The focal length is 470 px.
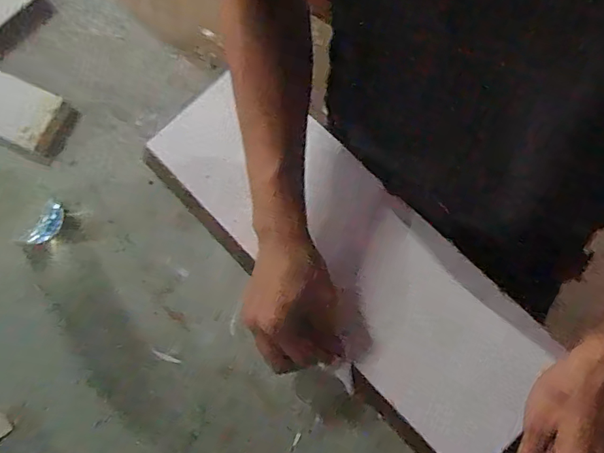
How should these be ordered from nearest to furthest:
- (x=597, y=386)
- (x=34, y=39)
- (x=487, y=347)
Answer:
(x=597, y=386) < (x=487, y=347) < (x=34, y=39)

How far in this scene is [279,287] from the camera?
15.56 inches

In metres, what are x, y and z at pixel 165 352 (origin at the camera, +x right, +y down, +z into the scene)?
(-0.136, 0.128, 0.479)

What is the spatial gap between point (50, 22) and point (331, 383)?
1.773 feet

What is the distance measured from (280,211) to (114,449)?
28.0 centimetres

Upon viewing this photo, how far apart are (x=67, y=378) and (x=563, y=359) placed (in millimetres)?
462

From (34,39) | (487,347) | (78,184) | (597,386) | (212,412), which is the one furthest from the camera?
(34,39)

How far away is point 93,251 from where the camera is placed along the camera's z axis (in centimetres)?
52.5

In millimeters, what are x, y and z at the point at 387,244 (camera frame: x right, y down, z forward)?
(83, 18, 451)

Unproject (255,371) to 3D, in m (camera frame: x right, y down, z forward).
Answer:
(-0.045, 0.144, 0.463)

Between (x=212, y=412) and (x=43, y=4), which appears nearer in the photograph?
(x=212, y=412)

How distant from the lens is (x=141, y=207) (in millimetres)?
540

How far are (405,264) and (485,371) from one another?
0.387 ft

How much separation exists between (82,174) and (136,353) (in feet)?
0.699

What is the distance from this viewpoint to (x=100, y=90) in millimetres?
584

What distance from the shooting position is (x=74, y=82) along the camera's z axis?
1.904 feet

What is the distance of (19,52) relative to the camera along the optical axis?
593 millimetres

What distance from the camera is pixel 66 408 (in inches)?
18.75

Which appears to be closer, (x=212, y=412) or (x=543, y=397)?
(x=543, y=397)

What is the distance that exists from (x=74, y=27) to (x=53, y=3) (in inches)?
1.52

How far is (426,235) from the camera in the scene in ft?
1.437

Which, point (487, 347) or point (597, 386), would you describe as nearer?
point (597, 386)

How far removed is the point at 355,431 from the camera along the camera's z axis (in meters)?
0.437
